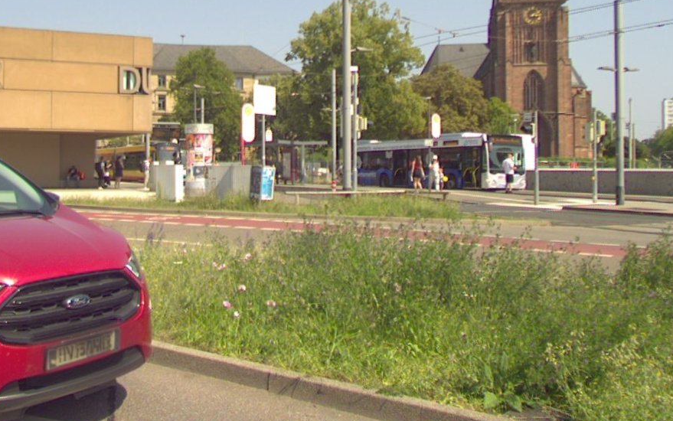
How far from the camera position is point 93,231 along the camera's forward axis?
4.11m

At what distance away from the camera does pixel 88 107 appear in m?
35.3

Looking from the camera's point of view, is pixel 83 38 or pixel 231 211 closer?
pixel 231 211

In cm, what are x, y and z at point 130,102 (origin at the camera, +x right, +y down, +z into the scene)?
(-1015, -509, 3640)

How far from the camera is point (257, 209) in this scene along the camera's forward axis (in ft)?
66.7

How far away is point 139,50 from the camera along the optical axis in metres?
36.5

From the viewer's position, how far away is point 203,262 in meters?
8.33

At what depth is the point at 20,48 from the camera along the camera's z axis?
33.5 m

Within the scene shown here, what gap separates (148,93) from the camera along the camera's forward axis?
36.9 m

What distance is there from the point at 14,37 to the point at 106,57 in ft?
14.7

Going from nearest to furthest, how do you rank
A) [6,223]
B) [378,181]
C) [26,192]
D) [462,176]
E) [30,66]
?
1. [6,223]
2. [26,192]
3. [30,66]
4. [462,176]
5. [378,181]

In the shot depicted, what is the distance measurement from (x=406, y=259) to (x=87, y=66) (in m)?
31.8

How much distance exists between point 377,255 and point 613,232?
14.0m

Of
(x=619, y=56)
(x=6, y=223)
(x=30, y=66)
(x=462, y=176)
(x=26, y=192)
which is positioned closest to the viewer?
(x=6, y=223)

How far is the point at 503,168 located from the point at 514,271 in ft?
102

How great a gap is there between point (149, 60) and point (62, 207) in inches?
1334

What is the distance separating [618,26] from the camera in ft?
94.7

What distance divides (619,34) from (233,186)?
1562cm

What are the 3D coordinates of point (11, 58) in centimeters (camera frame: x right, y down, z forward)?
(-1511, -681, 3329)

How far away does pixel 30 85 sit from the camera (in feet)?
111

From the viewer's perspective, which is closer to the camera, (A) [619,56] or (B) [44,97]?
(A) [619,56]

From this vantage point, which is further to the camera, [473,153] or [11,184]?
[473,153]

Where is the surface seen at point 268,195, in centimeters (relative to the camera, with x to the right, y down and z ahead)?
(-188, -39, 2079)
